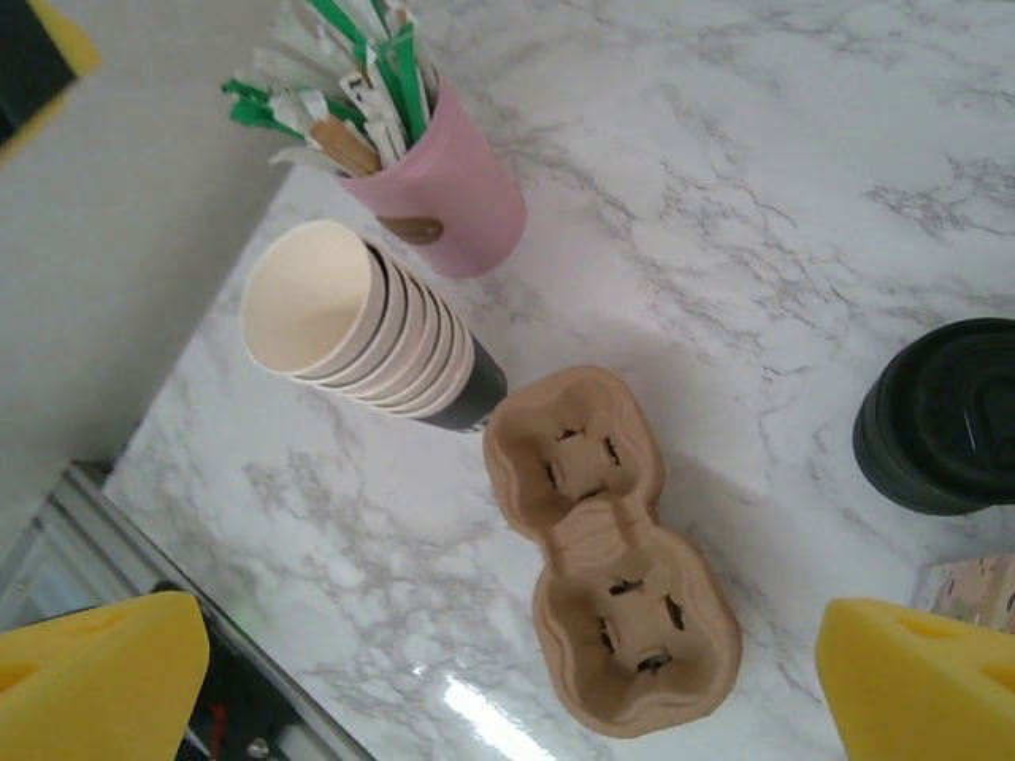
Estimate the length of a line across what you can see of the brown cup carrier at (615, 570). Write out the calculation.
Actual size ~ 21.1 cm
Edges: (547, 378), (670, 724)
Size in pixels = sqrt((670 - 547)**2 + (724 - 378)**2) = 367 px
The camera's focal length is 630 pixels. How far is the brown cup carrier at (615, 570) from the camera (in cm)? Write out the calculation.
Distance from the camera = focal length * actual size / size in pixels = 630 * 21.1 / 367 = 36.2 cm
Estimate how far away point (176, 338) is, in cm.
72.8
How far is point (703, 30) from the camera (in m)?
0.536
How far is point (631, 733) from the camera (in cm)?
33.1
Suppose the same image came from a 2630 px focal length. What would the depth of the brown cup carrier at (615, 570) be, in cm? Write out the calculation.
Distance from the camera = focal length * actual size / size in pixels = 2630 * 21.1 / 367 = 151.2 cm
